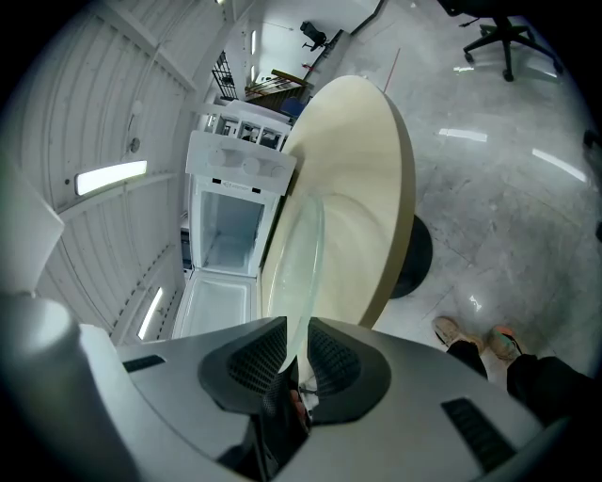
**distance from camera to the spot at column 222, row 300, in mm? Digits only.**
408

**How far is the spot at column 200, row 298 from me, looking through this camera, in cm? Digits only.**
37.7

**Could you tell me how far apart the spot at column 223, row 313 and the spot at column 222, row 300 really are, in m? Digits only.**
0.043

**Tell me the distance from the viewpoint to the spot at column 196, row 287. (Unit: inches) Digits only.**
15.4

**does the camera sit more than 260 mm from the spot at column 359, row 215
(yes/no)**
no

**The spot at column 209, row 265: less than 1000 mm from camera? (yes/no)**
yes

